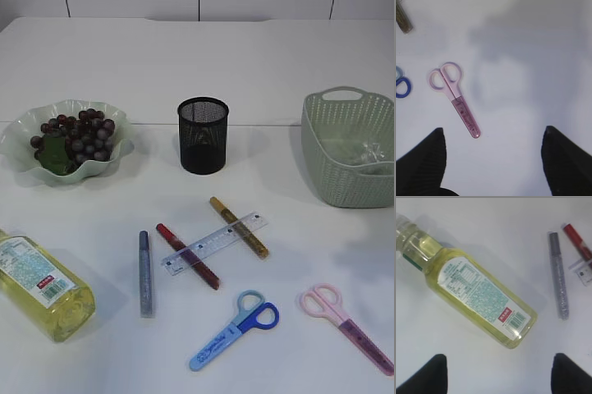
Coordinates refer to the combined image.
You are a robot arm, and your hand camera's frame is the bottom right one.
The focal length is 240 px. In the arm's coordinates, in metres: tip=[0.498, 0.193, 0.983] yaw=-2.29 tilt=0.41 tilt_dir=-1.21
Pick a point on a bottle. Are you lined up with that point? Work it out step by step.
Bottle: at (466, 293)
Going straight down, the gripper lands at: (466, 328)
Offset right in the image ≈ -0.005 m
Offset up in the image ≈ 0.046 m
Image right, in the arm's axes = (cos(yaw), sin(yaw)) = (cos(-2.29), sin(-2.29)) = (-0.659, -0.752)
Image up, in the arm's axes = (-sin(yaw), cos(yaw)) = (0.752, -0.659)
Move = offset right * image right + offset up * image up = -0.005 * (-0.659, -0.752) + 0.046 * (0.752, -0.659) = (0.038, -0.027) m
Target = tip + move = (0.498, 0.193) + (0.038, -0.027) = (0.536, 0.166) m
Length of the move = sqrt(0.038^2 + (-0.027)^2) = 0.047 m
Lined up (within 0.02 m)? 0.047 >= 0.02, so no
